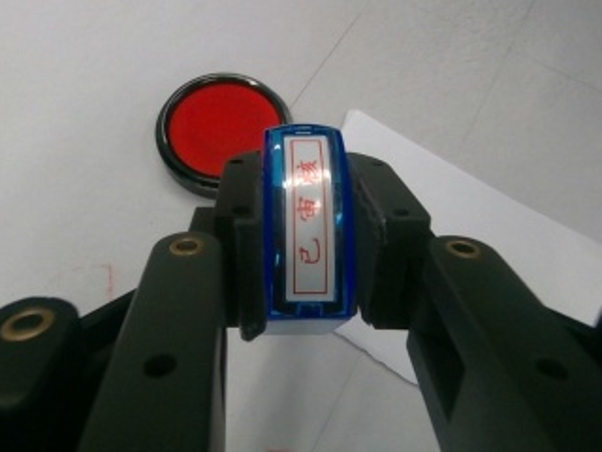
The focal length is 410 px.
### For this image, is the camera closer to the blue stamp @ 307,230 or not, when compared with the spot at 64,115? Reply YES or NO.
YES.

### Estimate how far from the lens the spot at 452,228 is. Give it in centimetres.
Around 20.8 cm.

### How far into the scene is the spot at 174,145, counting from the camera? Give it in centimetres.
It's about 19.5 cm away.

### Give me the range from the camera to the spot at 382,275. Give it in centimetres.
9.0 cm, roughly.

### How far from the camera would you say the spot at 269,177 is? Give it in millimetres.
The camera is 104 mm from the spot at 269,177.

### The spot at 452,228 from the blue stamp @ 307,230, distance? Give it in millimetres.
Just about 131 mm.

